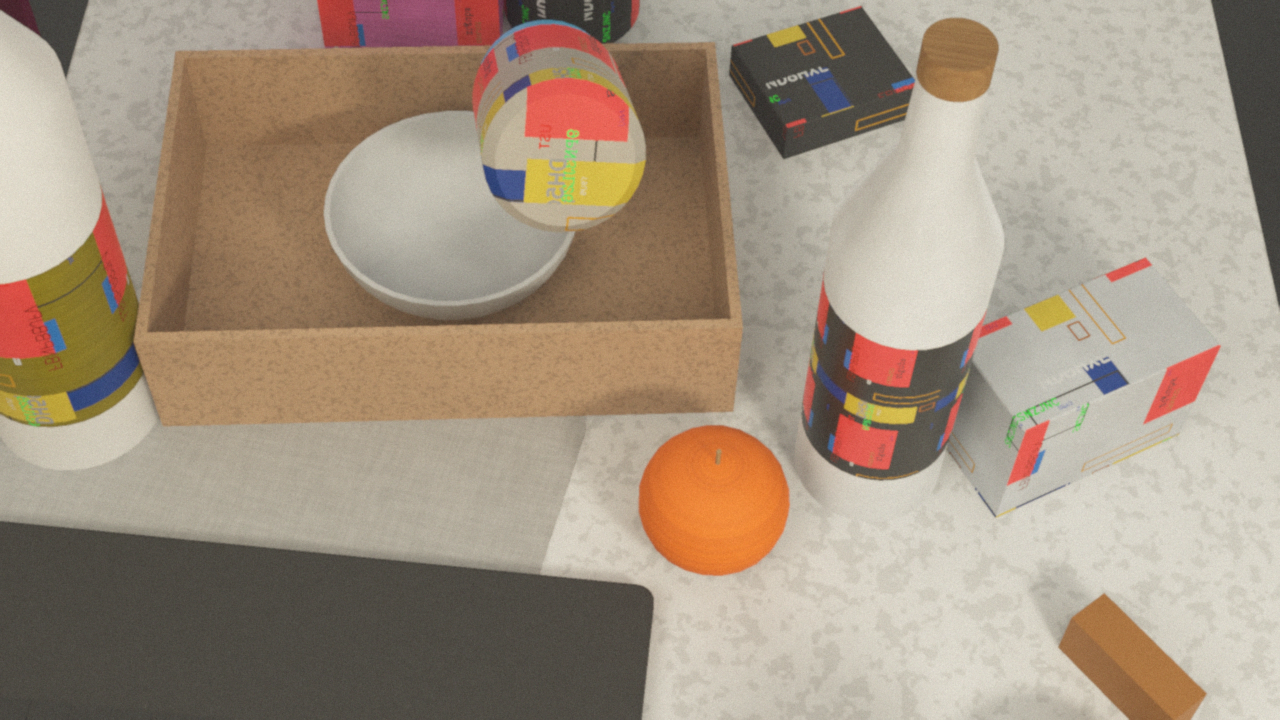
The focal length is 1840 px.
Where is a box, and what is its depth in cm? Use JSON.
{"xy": [1078, 385], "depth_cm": 89.4}
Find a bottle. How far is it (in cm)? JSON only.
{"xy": [904, 295], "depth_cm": 79.0}
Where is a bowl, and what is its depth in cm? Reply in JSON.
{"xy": [433, 223], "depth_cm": 103.9}
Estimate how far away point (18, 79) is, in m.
0.76
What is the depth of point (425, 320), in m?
1.00
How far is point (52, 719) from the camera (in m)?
0.85
